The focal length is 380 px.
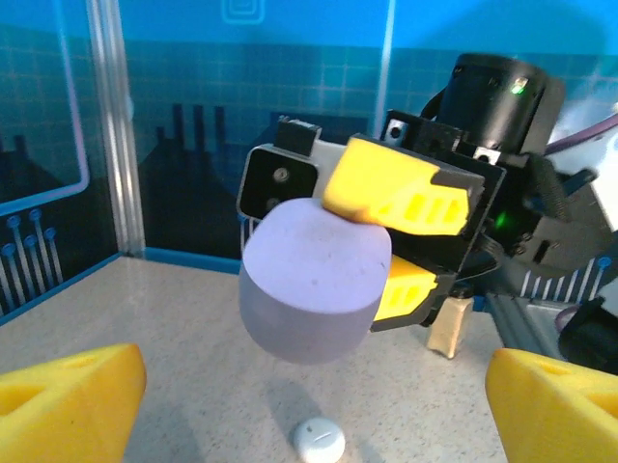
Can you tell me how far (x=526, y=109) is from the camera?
0.735 ft

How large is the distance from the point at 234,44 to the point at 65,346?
53.5 cm

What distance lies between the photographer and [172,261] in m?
0.81

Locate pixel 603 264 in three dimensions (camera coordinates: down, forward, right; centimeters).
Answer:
(5.7, 62.2, 49.2)

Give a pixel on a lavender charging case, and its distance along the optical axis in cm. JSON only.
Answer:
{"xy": [314, 280], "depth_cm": 9.4}

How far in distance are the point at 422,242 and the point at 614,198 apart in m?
0.17

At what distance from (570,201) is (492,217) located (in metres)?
0.05

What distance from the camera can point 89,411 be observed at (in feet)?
0.23

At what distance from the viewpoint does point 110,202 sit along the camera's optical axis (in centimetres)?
76.1

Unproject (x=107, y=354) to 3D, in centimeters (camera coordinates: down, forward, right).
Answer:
(2.7, 8.2, -4.4)

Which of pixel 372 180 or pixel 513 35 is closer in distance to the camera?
pixel 372 180

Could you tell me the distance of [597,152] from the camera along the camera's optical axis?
25.8 cm

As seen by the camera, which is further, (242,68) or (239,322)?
(242,68)

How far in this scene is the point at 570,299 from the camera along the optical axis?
25.76 inches

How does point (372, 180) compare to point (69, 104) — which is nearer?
point (372, 180)

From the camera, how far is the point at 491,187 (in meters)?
0.16

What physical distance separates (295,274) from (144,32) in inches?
29.30

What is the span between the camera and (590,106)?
1.846 feet
